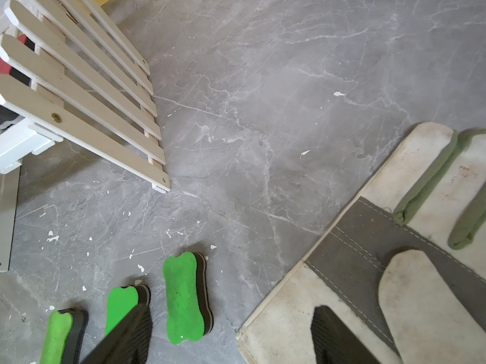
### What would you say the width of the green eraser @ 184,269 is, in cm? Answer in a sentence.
The physical width of the green eraser @ 184,269 comes out to 3.9 centimeters.

